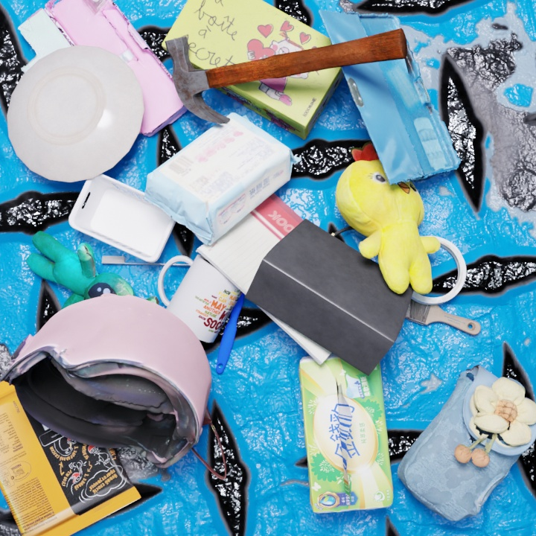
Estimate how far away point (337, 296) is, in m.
0.824
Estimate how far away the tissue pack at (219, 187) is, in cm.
87.4
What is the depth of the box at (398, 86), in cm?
87.2
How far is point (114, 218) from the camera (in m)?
0.886
